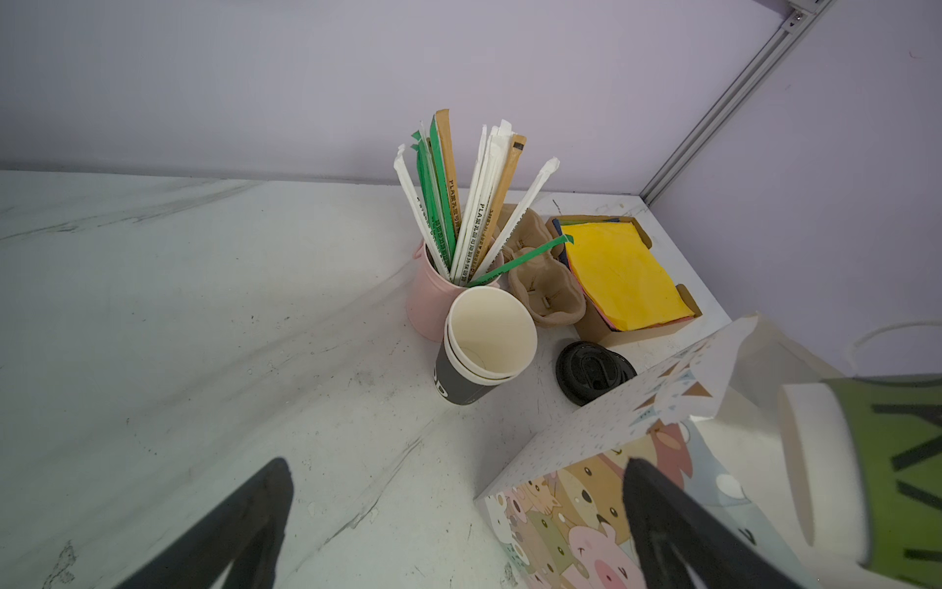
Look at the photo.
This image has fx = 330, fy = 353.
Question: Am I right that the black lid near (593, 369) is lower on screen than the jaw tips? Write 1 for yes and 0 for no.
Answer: 0.

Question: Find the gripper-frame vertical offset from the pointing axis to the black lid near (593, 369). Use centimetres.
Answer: The up/down move of the end effector in its own frame that lines it up with the black lid near (593, 369) is 20.0 cm down.

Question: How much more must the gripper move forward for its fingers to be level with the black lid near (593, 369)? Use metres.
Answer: The black lid near (593, 369) is 0.287 m ahead.

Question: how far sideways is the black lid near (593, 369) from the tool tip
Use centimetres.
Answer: 17.4 cm to the right or so.

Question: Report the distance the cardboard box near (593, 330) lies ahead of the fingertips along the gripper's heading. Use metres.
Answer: Estimated 0.340 m.

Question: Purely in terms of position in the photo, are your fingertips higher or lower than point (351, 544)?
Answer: The fingertips are higher in the photo.

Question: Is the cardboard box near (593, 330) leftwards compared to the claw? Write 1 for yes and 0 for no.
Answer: 0

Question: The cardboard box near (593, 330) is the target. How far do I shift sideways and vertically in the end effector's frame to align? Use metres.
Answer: The gripper should go 0.189 m to the right and 0.176 m down.

